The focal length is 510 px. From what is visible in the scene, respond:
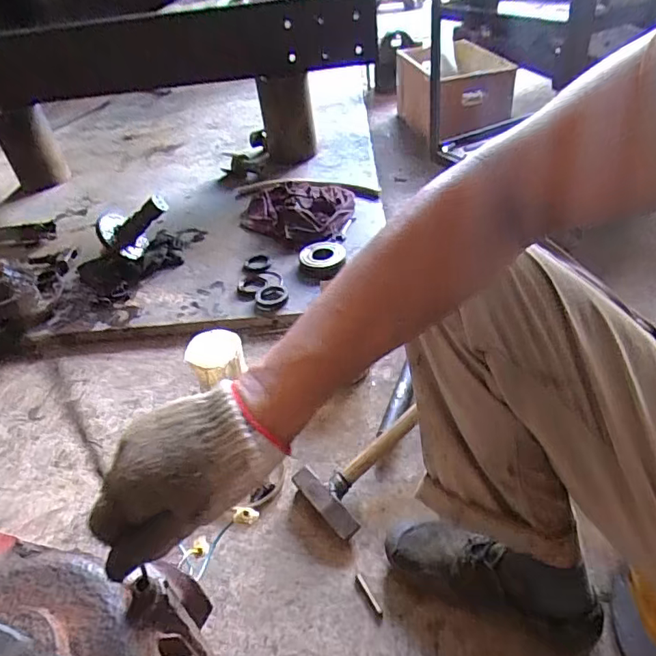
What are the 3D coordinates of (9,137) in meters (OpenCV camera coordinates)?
(-1.012, -0.606, 1.624)

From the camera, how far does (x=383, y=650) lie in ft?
1.950

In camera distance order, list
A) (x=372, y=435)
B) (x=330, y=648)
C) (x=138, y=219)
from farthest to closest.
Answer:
(x=138, y=219) > (x=372, y=435) > (x=330, y=648)

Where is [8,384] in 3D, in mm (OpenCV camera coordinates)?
(-629, 111, 1005)

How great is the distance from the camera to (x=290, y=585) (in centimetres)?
65.7

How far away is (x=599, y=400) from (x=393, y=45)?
1.970 meters

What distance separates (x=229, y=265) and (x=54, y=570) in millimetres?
903

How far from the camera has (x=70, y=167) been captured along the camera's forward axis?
5.662 ft

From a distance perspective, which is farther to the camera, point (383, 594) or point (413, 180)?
point (413, 180)

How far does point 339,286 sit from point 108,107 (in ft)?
7.510

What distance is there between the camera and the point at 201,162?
172.0 cm

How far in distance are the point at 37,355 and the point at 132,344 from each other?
0.198 m

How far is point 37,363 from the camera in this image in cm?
104.4

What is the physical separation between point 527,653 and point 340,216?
966 millimetres

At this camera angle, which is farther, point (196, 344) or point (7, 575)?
point (196, 344)

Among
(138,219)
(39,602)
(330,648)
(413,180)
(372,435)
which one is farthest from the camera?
(413,180)

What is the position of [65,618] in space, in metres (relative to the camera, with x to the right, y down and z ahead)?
(-0.176, 0.194, 0.342)

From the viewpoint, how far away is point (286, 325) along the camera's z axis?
1.054m

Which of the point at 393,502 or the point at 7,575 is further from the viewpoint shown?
the point at 393,502

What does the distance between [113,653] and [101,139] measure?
7.170 ft

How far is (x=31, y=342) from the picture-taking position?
106.7 centimetres

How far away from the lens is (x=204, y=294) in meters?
1.125

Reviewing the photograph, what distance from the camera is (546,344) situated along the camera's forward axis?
0.429 metres
